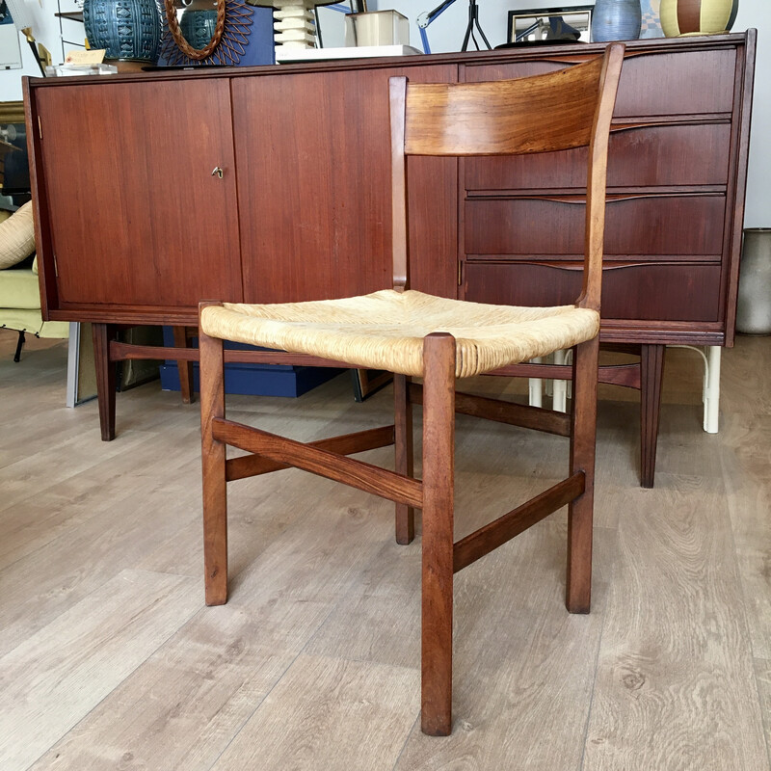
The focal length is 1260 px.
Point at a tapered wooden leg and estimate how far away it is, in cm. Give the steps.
Position in the image: (438, 532)
Edges: (435, 734), (438, 332)
Span in pixels = √((438 − 435)² + (734 − 332)²) = 402 px
Actual span ≈ 47.8 cm
Distance = focal length × actual span / span in pixels = 1260 × 47.8 / 402 = 149.8 cm
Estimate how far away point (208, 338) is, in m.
1.75
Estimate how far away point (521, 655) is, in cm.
168.2
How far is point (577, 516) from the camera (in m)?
1.76
